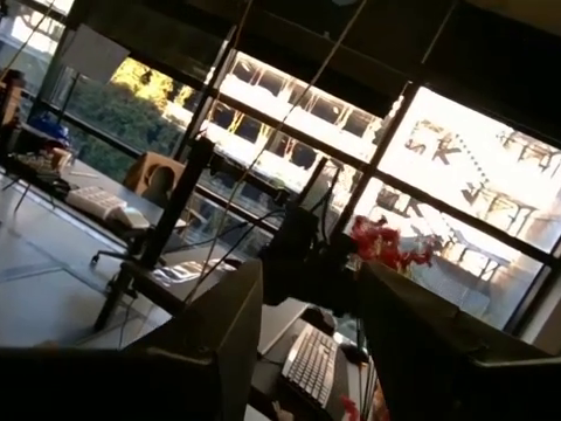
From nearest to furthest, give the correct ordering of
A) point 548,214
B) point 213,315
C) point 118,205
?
point 213,315, point 118,205, point 548,214

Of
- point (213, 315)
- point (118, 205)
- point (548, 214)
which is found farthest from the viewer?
point (548, 214)

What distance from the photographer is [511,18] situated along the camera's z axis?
9.359 ft

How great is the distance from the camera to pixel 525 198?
10.394 feet

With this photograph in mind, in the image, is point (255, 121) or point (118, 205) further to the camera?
point (255, 121)

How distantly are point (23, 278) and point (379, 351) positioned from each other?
3192 mm

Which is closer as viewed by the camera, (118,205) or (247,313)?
(247,313)

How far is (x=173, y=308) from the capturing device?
993 millimetres

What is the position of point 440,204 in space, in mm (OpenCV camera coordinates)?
(1365, -55, 3279)

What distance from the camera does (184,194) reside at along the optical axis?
109.1cm

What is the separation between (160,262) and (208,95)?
2644 mm

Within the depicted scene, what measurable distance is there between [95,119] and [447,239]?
11.367ft

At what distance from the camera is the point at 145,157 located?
325.5 cm

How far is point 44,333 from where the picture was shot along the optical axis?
2.235 meters

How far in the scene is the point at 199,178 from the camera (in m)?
1.088

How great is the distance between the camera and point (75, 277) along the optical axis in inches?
118.22

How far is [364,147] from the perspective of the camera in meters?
3.346

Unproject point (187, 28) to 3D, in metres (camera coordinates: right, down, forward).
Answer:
(-0.848, -1.654, 3.422)

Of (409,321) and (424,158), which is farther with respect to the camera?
(424,158)

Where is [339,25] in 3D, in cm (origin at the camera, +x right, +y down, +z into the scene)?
(47.7, -150.6, 309.2)

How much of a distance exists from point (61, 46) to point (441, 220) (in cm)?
385.1

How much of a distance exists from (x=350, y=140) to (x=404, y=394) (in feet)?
11.164

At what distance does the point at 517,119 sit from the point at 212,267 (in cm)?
276.9
